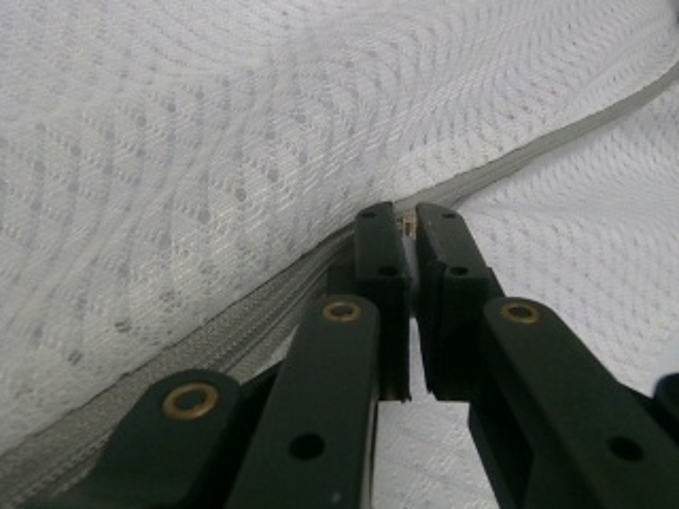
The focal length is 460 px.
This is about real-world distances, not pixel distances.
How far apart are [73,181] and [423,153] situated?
3.55 inches

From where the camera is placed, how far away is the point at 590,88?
18.5cm

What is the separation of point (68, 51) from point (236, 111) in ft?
0.123

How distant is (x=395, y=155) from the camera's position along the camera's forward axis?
0.130 m

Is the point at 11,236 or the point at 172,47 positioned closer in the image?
the point at 11,236

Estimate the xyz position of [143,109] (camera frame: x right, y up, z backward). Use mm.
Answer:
(-45, 34, -109)

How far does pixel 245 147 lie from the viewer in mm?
116

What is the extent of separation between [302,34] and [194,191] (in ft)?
0.206

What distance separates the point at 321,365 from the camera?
6.5 cm

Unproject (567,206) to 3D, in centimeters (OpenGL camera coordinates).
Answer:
(8.3, 1.7, -16.2)

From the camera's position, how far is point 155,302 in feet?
0.283

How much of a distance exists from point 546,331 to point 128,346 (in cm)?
7.0

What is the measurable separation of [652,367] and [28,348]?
0.183 metres

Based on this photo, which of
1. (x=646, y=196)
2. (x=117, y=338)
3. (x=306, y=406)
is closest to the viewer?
(x=306, y=406)

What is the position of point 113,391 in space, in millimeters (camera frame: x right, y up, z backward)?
(-39, -24, -83)

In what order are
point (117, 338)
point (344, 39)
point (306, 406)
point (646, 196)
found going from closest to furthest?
point (306, 406) → point (117, 338) → point (344, 39) → point (646, 196)

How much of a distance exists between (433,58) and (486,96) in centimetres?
2.5

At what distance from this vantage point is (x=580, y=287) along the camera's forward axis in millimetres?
153

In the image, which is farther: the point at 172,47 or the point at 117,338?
the point at 172,47

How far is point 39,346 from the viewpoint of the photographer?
0.077m

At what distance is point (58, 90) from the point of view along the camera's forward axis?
10.2 centimetres

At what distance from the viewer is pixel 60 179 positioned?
97 millimetres
